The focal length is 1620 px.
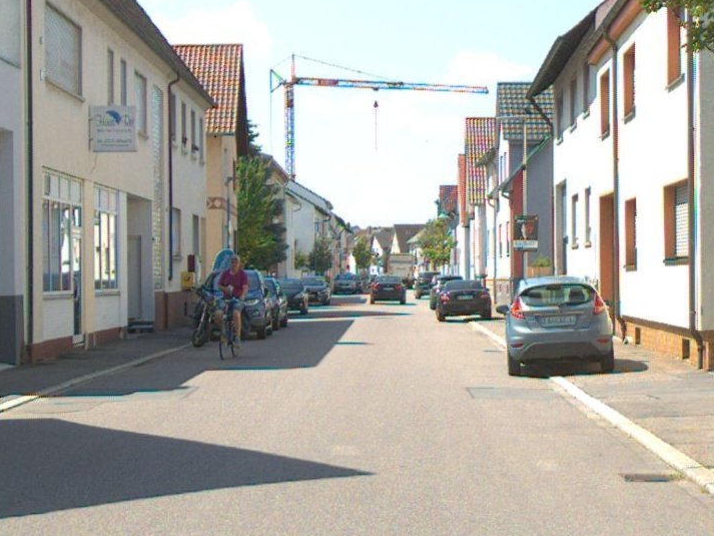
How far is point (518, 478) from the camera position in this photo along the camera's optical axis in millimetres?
12464

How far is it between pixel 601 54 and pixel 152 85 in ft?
41.1

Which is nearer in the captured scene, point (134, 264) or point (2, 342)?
point (2, 342)

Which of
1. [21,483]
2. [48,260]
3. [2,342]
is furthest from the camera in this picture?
[48,260]

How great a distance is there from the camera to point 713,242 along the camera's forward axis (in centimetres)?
2395

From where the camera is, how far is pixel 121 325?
37.8m

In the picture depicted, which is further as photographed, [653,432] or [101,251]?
[101,251]

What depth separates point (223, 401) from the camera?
1993cm

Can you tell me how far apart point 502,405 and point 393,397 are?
1.69 meters

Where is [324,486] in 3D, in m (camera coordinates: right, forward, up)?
(-0.23, 11.80, -1.51)

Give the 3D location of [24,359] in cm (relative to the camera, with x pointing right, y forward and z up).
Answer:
(-558, 2755, -146)

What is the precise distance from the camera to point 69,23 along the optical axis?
3233cm

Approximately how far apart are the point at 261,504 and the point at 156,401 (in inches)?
374

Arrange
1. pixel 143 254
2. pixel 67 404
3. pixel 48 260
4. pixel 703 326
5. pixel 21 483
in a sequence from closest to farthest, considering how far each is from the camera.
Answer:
pixel 21 483 → pixel 67 404 → pixel 703 326 → pixel 48 260 → pixel 143 254

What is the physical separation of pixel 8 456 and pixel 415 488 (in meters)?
4.34

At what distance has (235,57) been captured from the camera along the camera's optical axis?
211ft

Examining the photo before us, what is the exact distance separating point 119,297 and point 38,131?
9326mm

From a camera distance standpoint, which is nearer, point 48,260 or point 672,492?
point 672,492

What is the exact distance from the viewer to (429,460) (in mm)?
13667

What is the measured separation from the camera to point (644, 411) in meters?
18.0

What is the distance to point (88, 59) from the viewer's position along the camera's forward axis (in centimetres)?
3390

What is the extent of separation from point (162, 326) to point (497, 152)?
33788 millimetres

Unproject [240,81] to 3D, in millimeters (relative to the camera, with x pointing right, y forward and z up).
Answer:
(-4736, 66469, 7256)
